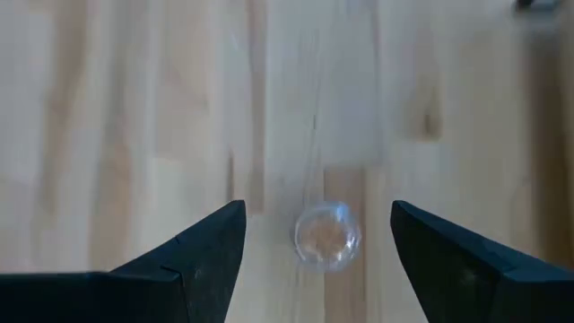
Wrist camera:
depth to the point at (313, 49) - 0.225m
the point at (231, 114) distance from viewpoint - 0.223m
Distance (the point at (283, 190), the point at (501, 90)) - 0.178m
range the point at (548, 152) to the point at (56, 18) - 0.399m
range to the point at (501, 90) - 0.214m
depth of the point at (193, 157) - 0.221m
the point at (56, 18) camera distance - 0.240m
